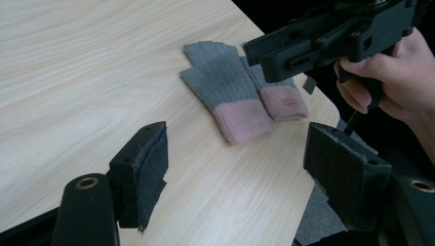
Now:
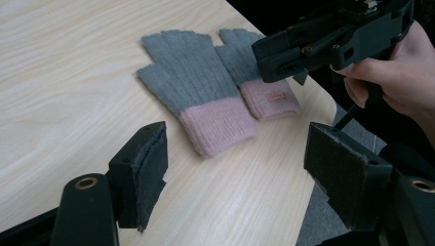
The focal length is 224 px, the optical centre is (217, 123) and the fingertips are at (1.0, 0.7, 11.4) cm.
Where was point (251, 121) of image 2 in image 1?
[268, 119]
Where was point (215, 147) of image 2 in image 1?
[241, 136]
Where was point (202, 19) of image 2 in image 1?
[229, 33]
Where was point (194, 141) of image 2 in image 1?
[224, 131]
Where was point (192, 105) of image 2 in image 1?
[223, 102]
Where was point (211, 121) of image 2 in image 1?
[238, 116]
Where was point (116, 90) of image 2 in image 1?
[165, 86]
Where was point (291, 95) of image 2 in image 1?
[302, 101]
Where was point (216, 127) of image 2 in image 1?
[241, 121]
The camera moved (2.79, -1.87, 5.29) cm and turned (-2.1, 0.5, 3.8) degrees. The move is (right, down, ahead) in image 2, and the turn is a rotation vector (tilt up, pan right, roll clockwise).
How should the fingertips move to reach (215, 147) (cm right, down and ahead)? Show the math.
Same point in image 1: (241, 136)
Lens distortion: small
Without the rotation = (241, 136) rotated by (2.1, -0.5, -3.8) degrees = (240, 126)
Parallax in x = 240 - 215 = 25 px
Pixels from centre = 240 - 217 = 23 px
Depth = (focal length * move right - pixels from centre * move ahead) / parallax = (224 * 2.79 - 23 * 5.29) / 25 = (624.96 - 121.67) / 25 = 503.29 / 25 = 20.1 cm
Right of the camera = (x - centre x) * depth / focal length = (215 - 217) * 20.1 / 224 = -0.2 cm
Down from the camera = (y - centre y) * depth / focal length = (147 - 123) * 20.1 / 224 = 2.2 cm
Offset = (right, down, depth) - fingertips = (-0.2, 2.2, 20.1) - (1.0, 0.7, 11.4) = (-1.2, 1.5, 8.7) cm
Is that point where the fingertips would close? no
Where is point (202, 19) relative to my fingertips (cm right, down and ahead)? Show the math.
Same point in image 1: (229, 33)
Lens distortion: small
Without the rotation = (229, 33) rotated by (2.1, -0.5, -3.8) degrees = (221, 23)
Parallax in x = 221 - 202 = 19 px
Pixels from centre = 221 - 217 = 4 px
Depth = (focal length * move right - pixels from centre * move ahead) / parallax = (224 * 2.79 - 4 * 5.29) / 19 = (624.96 - 21.16) / 19 = 603.8 / 19 = 31.8 cm
Right of the camera = (x - centre x) * depth / focal length = (202 - 217) * 31.8 / 224 = -2.1 cm
Down from the camera = (y - centre y) * depth / focal length = (19 - 123) * 31.8 / 224 = -14.8 cm
Offset = (right, down, depth) - fingertips = (-2.1, -14.8, 31.8) - (1.0, 0.7, 11.4) = (-3.1, -15.5, 20.4) cm
Is that point where the fingertips would close? no
